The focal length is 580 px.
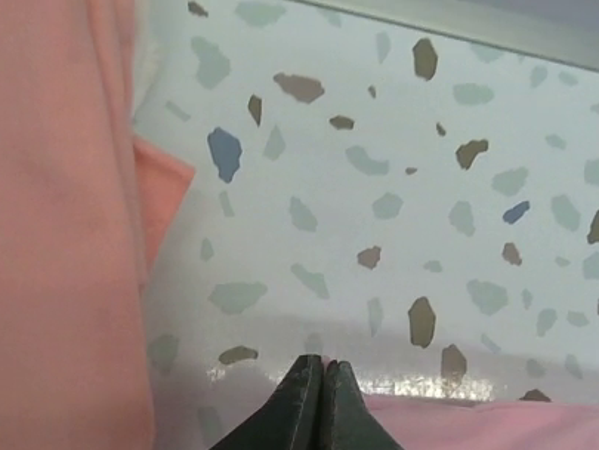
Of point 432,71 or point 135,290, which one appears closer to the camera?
point 135,290

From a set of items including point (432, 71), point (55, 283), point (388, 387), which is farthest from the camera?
point (432, 71)

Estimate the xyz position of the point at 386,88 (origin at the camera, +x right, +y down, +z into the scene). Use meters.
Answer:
(0.039, -0.059, 0.256)

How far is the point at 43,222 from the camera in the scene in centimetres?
15.4

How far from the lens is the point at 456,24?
276 millimetres

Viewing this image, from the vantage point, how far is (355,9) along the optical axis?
0.871 feet

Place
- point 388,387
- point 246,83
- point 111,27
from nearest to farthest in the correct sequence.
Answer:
point 111,27
point 388,387
point 246,83

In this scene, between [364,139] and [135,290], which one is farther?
[364,139]

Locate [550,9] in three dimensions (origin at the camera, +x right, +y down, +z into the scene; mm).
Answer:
(130, -111, 295)

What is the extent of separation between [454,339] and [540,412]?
47mm

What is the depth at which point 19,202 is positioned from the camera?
0.503 feet

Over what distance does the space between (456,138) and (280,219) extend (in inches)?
3.54

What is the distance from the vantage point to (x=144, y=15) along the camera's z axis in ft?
0.753

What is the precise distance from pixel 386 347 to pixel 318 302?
0.033 metres

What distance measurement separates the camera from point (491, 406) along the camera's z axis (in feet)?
0.738

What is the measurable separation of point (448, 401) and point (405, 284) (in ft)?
0.166

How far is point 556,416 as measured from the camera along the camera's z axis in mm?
225

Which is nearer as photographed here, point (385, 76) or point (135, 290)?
point (135, 290)

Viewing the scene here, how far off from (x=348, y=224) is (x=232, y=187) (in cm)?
4.8

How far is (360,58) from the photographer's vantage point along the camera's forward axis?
0.257m

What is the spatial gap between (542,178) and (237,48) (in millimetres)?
147

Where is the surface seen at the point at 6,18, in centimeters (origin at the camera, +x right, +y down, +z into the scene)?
(-7.4, -5.2, 15.9)

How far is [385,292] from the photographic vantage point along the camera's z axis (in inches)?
9.09
